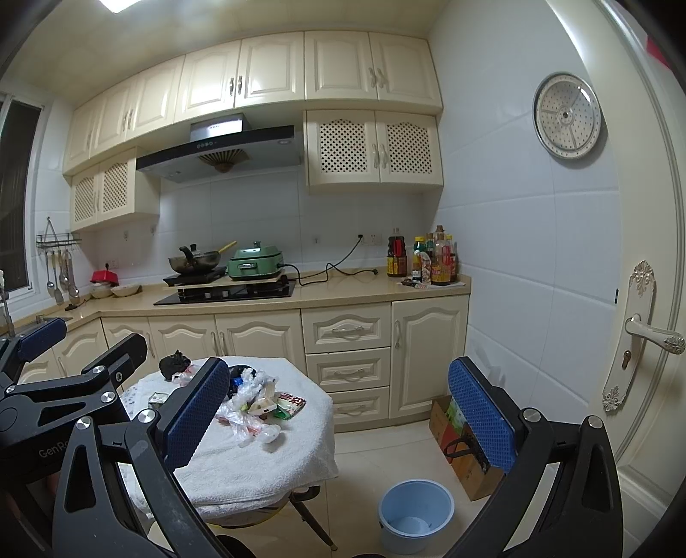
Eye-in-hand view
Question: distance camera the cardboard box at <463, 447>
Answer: About 822 millimeters

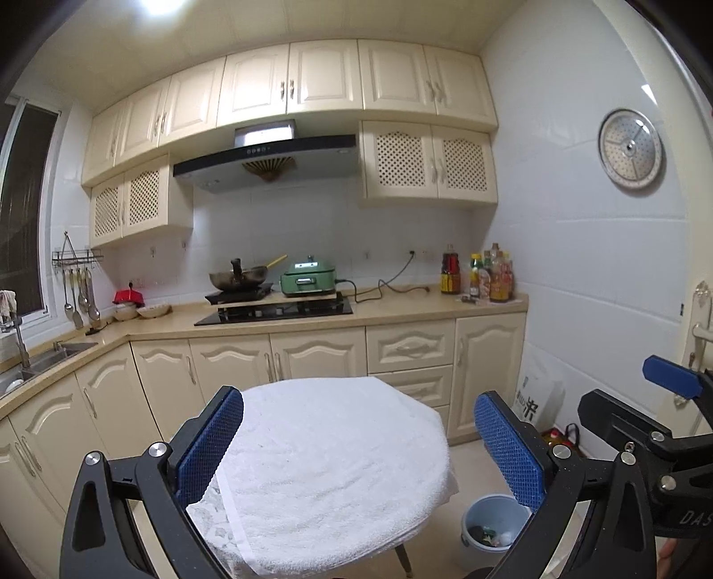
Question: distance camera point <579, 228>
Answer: About 761 millimeters

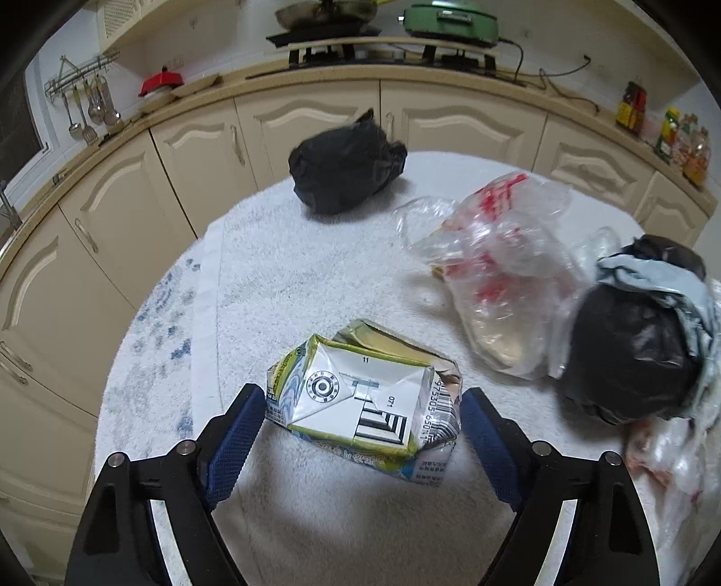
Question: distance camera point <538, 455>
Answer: About 64 millimeters

